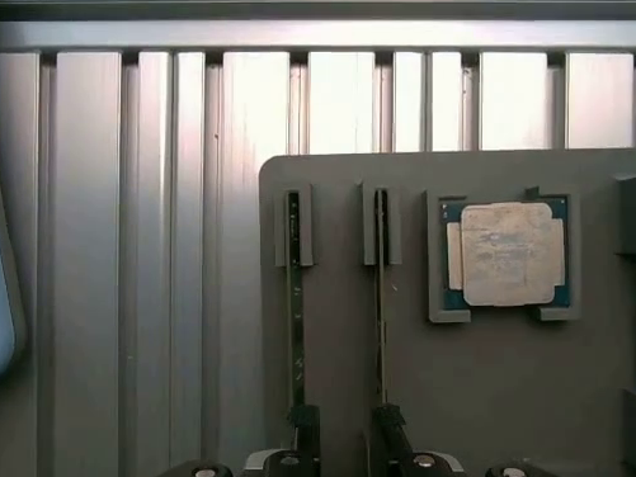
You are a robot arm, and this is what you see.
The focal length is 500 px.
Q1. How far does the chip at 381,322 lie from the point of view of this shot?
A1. 19.9 centimetres

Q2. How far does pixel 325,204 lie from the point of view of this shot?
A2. 22.6 centimetres

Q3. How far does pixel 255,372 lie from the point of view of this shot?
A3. 22.9 centimetres

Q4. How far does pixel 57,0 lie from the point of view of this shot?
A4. 23.6 centimetres

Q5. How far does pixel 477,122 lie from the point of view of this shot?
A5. 23.4 centimetres

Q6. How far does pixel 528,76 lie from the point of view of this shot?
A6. 23.4 centimetres

